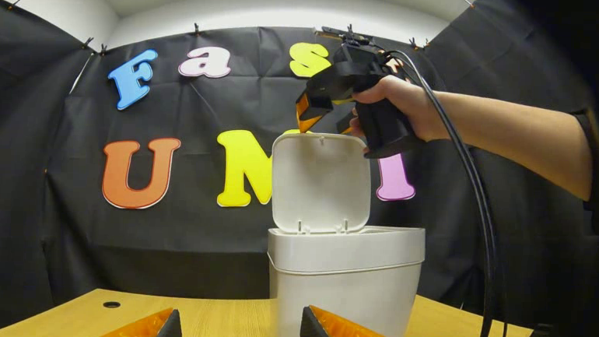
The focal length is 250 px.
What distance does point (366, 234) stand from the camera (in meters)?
0.24

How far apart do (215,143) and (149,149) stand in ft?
0.79

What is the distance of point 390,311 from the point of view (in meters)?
0.23

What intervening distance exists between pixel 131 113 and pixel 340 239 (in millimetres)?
926

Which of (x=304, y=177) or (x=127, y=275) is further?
(x=127, y=275)

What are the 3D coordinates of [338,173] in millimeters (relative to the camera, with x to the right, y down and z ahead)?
(73, 10, 457)

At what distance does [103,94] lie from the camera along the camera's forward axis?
770 mm

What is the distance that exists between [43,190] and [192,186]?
572 millimetres

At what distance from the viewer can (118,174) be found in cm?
69.0

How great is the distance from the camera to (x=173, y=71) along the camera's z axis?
0.86m

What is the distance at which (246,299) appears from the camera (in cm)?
66.6

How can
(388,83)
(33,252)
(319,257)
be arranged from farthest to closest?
(33,252)
(388,83)
(319,257)

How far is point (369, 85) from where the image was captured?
0.30 meters

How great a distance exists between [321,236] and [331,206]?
213mm

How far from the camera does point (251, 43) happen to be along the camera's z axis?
971 millimetres

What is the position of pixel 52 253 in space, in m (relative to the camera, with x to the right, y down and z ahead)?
(-0.818, 0.290, 0.472)

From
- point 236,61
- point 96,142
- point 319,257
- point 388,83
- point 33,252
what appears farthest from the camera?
point 236,61

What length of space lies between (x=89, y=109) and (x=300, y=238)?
101.3 centimetres

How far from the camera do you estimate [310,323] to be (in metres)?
0.12

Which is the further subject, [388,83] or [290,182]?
[290,182]

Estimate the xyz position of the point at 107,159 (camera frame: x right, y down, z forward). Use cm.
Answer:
(-67.0, -6.9, 69.5)

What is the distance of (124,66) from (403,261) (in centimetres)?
122.7

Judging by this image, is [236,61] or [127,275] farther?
[236,61]
